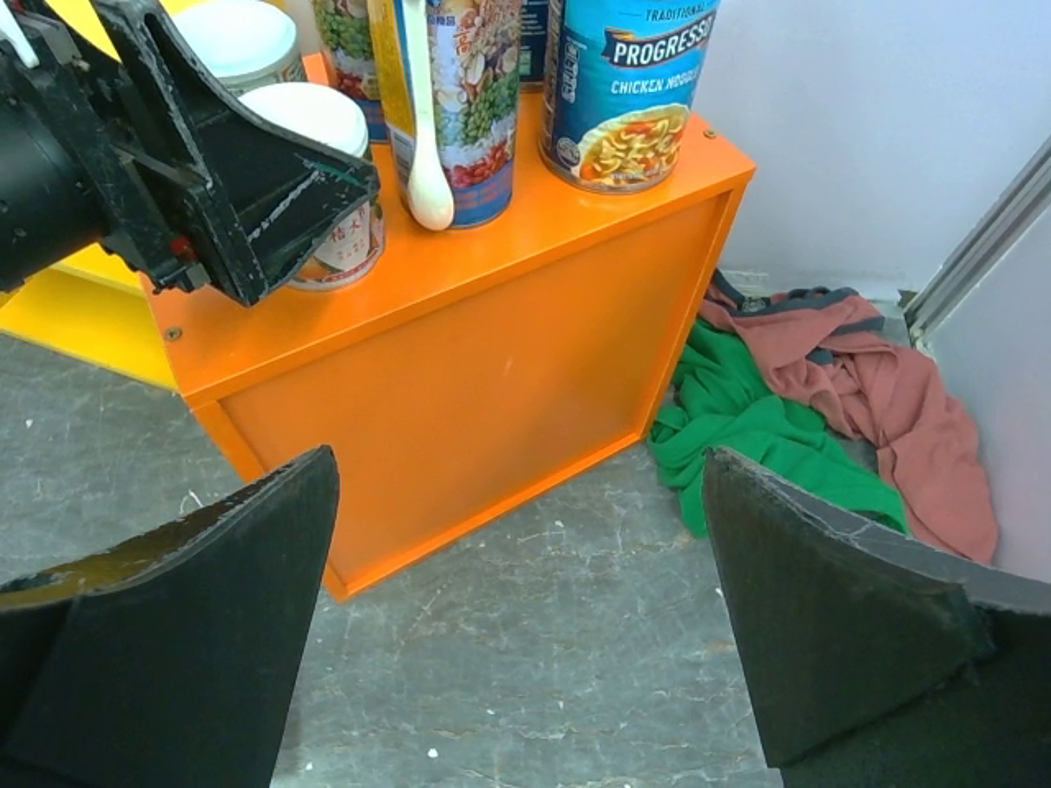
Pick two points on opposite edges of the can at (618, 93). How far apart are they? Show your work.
Physical size ≈ 7.7 cm
Edges: (545, 88), (691, 98)
Size in pixels = √((691 − 545)² + (98 − 88)²) = 146 px
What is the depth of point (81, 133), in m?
0.188
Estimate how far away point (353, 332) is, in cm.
31.3
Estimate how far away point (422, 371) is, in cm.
37.7
